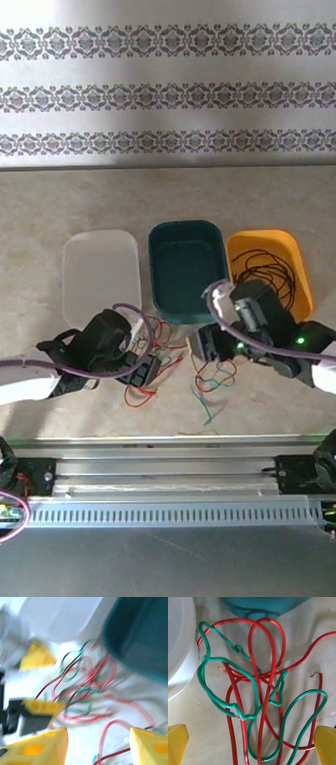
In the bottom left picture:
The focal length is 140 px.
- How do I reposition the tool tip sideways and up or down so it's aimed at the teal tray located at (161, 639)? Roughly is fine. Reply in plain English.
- Approximately 10 centimeters to the right and 4 centimeters up.
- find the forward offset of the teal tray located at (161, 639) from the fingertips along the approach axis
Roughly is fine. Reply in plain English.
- Roughly 16 centimeters.
